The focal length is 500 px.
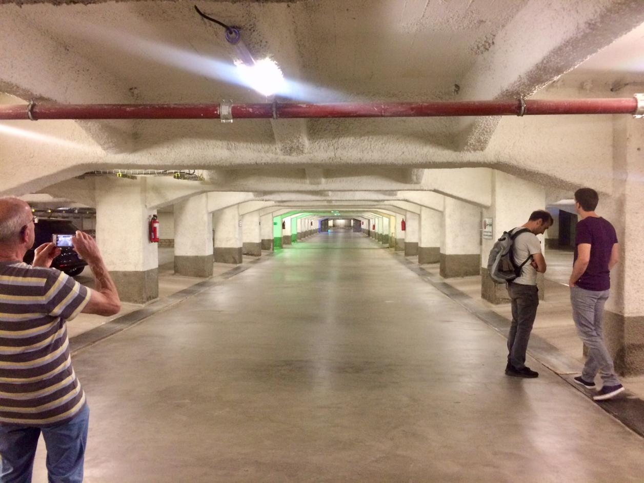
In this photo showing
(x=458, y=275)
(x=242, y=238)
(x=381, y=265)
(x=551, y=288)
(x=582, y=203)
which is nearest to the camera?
(x=582, y=203)

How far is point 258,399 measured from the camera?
4918mm

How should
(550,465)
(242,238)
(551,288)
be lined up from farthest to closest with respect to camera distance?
(242,238) > (551,288) > (550,465)

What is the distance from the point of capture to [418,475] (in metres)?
3.43

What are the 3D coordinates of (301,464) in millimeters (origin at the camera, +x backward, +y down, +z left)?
(-3582, 1598, 145)

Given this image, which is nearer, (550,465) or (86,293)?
(86,293)

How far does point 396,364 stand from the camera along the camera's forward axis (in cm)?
615

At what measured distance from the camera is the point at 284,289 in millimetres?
13078

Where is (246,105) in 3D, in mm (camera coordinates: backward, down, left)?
(-4184, -1134, 628)

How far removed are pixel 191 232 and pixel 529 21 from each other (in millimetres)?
13383

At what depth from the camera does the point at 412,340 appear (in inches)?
293

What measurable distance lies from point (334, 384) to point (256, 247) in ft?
65.1

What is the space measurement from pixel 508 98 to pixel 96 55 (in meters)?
3.77

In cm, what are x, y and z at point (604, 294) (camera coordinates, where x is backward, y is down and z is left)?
(-480, 50, -271)

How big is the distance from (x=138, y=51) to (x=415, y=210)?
17061mm

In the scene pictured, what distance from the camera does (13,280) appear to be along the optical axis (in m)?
2.13

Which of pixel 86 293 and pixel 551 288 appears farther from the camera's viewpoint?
pixel 551 288

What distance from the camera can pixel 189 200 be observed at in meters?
15.5

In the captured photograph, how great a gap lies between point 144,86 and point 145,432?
3.59 meters

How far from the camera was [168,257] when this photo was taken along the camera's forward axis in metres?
24.2

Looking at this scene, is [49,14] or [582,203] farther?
[582,203]

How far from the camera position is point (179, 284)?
46.4 feet

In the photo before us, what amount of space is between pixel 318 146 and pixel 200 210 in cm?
1010
